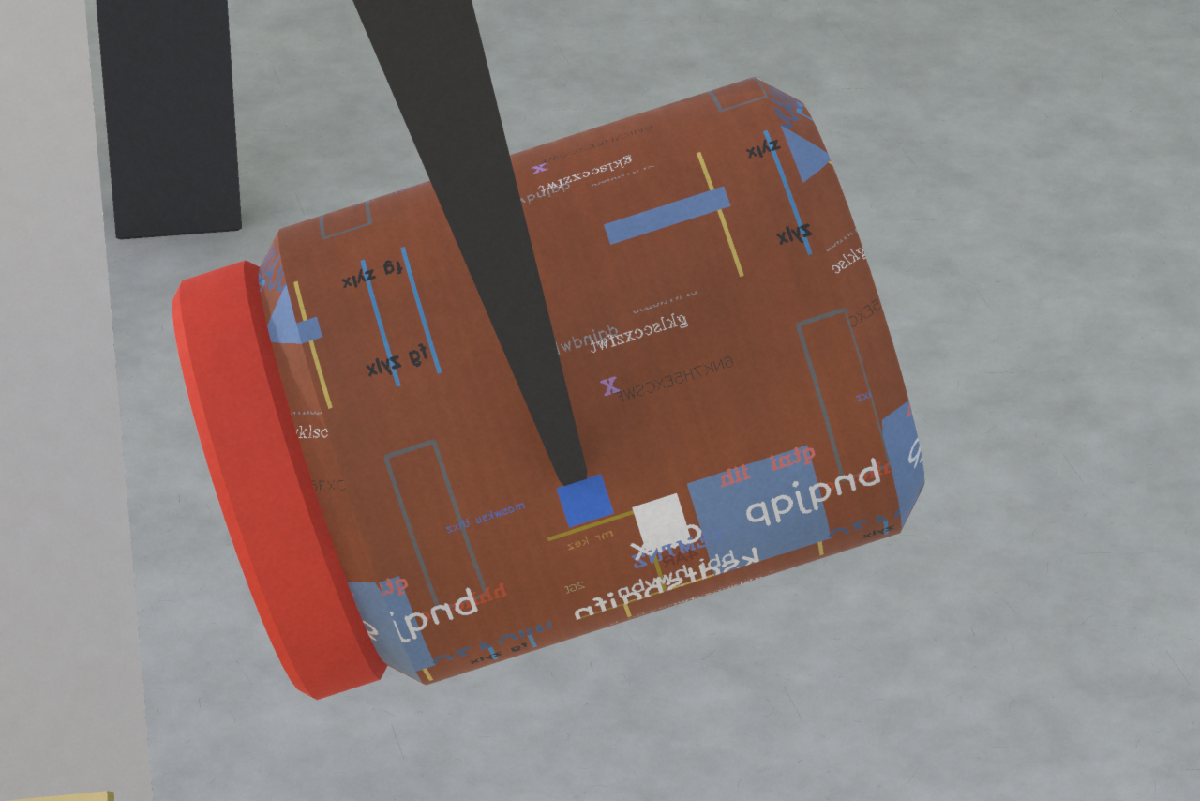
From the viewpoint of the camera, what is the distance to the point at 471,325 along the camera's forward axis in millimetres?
557

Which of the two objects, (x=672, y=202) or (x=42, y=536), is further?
(x=42, y=536)

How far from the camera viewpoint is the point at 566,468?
21.68 inches

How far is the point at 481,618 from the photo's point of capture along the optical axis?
0.569 meters

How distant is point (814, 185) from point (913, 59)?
10.282 feet

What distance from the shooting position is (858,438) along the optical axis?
0.561m

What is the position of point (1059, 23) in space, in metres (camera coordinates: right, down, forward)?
(0.484, -0.396, 3.741)

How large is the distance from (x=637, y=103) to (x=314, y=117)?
325mm

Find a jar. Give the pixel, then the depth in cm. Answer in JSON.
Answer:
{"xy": [667, 371], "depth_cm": 55.4}

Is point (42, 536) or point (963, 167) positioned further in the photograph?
point (963, 167)

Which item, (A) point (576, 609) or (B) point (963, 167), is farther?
(B) point (963, 167)

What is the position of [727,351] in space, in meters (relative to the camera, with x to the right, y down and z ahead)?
(0.020, -0.008, 0.554)

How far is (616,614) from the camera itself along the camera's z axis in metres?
0.581

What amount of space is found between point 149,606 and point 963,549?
648mm

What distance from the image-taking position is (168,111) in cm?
326.4

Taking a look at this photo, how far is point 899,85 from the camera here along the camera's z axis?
3610mm

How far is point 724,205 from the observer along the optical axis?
559 millimetres

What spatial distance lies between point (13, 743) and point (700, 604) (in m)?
1.456
